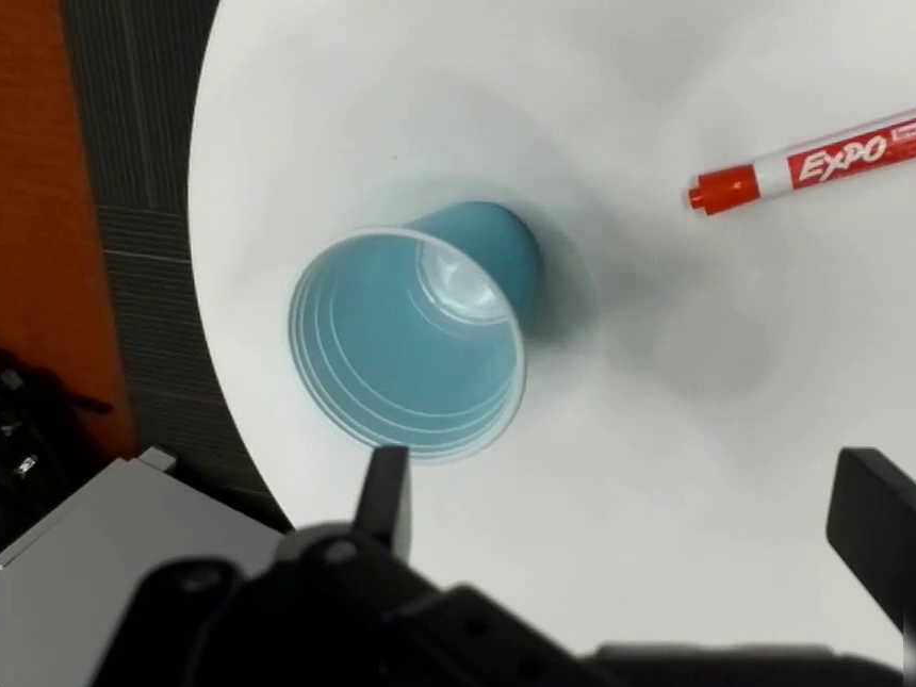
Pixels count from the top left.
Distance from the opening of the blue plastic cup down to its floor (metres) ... 0.115
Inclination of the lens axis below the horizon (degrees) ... 62
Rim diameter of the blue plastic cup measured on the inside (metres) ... 0.085
